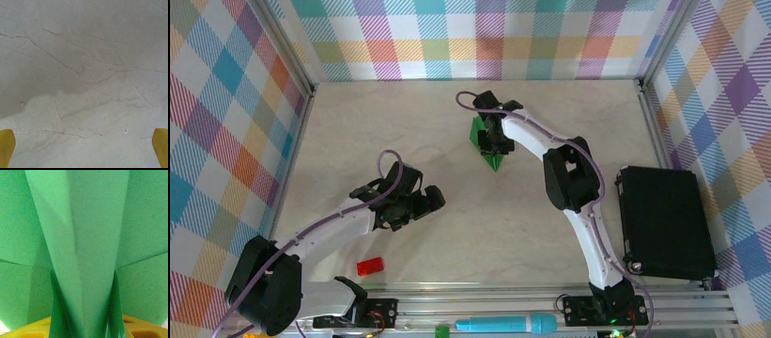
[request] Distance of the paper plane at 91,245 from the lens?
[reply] 62 mm.
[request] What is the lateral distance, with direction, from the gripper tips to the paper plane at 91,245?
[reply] 1 mm right.
